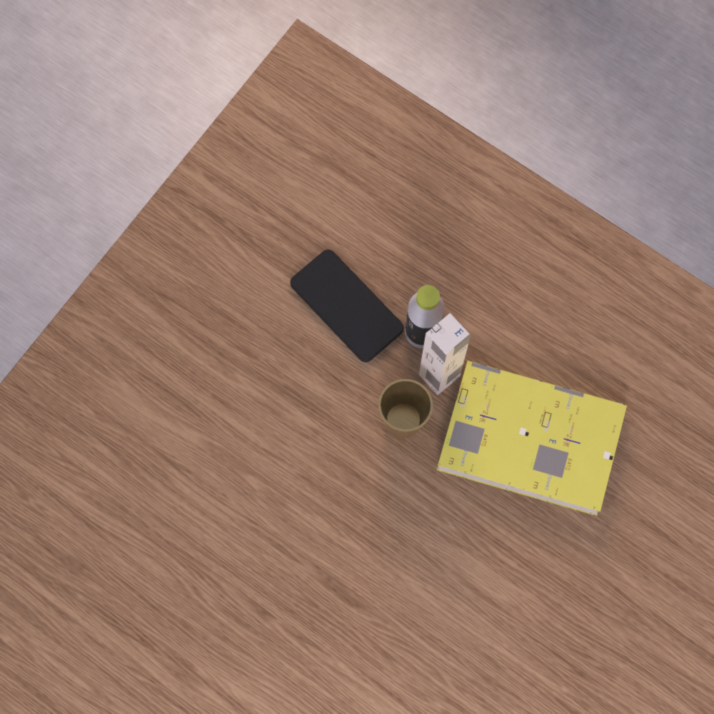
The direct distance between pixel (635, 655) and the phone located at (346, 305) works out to 0.6 m.
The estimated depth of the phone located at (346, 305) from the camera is 2.2 m.
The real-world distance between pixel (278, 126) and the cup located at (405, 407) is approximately 0.5 m.
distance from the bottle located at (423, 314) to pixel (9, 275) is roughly 1.3 m
